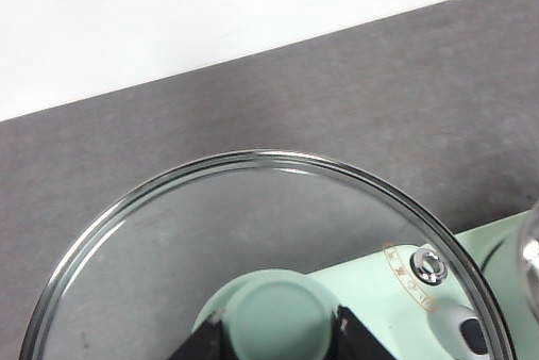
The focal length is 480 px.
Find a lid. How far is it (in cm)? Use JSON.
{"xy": [224, 229], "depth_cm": 19.1}
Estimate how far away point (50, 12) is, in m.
0.460
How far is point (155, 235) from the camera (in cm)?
18.1
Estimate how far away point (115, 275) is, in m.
0.178
